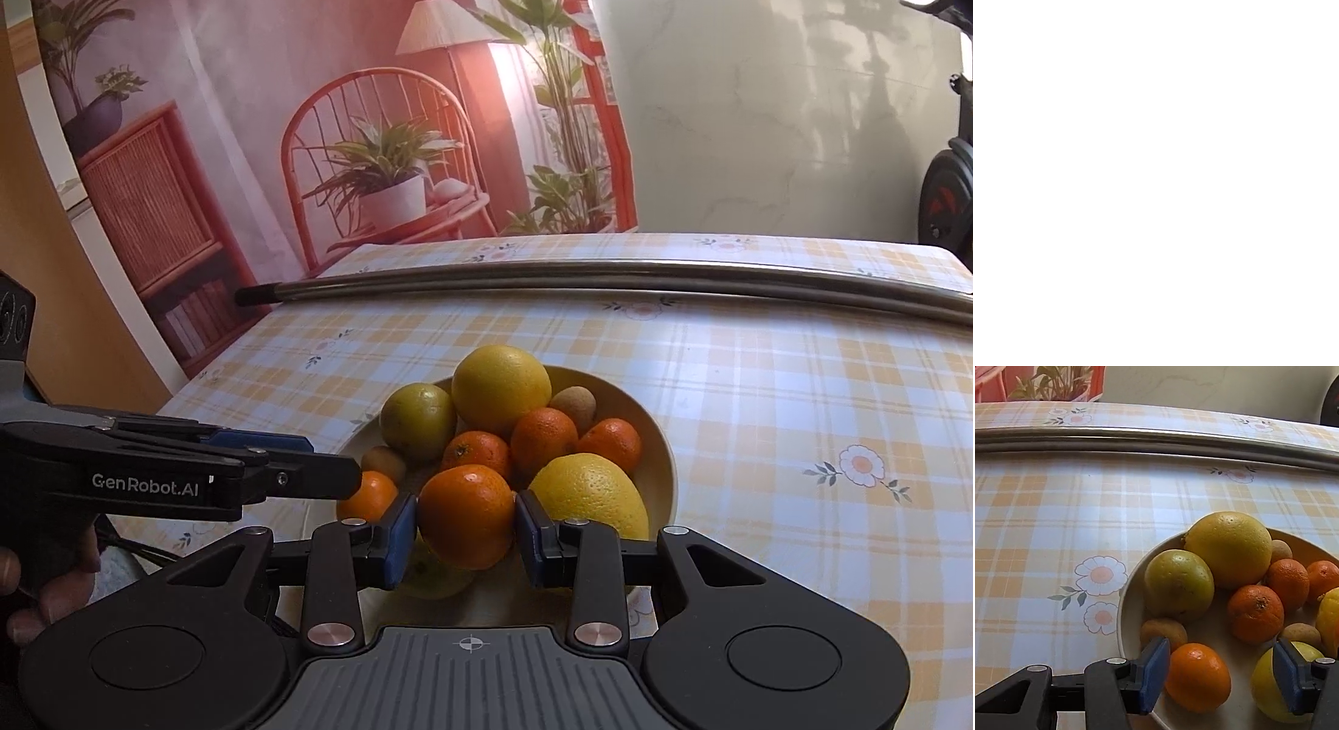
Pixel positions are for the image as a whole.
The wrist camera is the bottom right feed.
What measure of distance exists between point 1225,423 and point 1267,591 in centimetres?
35.2

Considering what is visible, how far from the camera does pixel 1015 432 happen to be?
1.196ft

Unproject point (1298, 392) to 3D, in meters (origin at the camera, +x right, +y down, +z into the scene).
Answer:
(0.622, -0.725, 1.460)

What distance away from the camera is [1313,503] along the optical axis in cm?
37.4

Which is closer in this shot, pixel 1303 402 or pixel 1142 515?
pixel 1142 515

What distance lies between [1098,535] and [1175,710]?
6.30 inches

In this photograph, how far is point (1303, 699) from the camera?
94 millimetres

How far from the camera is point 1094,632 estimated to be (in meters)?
0.23

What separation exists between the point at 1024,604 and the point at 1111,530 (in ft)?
0.33

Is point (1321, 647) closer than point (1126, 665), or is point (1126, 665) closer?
point (1126, 665)

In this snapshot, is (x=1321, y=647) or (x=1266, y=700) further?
(x=1321, y=647)

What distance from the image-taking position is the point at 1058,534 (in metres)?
0.29

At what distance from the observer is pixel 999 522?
29.9cm

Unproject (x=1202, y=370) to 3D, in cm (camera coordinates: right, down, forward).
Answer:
(16.2, -74.1, 137.2)

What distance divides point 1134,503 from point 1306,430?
36.8 centimetres

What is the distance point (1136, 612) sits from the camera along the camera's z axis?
8.79 inches

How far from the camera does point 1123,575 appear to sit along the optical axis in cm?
27.1
